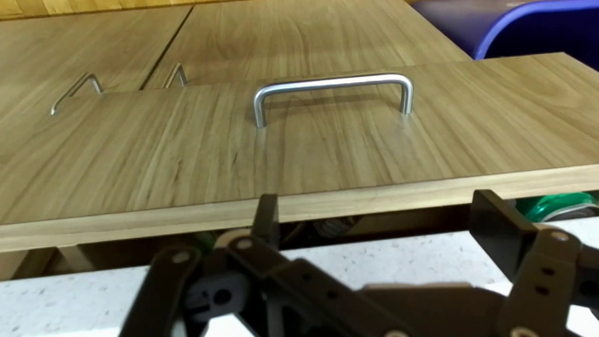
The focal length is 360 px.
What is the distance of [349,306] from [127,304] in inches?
5.78

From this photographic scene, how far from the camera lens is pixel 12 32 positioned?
69.5 cm

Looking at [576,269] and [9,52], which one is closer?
[576,269]

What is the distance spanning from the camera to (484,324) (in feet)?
0.273

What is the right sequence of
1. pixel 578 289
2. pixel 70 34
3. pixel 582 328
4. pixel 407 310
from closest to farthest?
pixel 407 310 < pixel 578 289 < pixel 582 328 < pixel 70 34

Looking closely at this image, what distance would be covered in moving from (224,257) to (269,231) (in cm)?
2.0

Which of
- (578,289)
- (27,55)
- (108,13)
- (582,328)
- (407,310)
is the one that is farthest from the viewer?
(108,13)

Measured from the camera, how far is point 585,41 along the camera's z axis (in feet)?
1.685

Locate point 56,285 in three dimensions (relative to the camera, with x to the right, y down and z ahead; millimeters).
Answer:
(-130, 62, 196)

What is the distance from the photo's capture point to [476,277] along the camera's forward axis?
7.25 inches

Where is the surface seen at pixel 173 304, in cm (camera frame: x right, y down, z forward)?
(-3.1, 3.4, 9.0)

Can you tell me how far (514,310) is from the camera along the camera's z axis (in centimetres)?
7.7

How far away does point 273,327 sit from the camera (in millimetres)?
100

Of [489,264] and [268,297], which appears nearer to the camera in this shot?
[268,297]

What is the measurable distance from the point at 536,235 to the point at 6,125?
0.491 metres

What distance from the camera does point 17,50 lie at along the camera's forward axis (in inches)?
23.84

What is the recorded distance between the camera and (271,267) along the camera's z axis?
0.099 m

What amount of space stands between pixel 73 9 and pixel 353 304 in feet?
3.193

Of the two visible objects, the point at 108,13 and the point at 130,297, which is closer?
the point at 130,297

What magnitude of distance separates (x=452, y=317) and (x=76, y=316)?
178 millimetres

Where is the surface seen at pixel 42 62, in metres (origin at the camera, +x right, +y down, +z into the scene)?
(-0.385, -0.159, 0.550)

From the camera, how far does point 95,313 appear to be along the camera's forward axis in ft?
0.594

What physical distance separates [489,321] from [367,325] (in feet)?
0.107
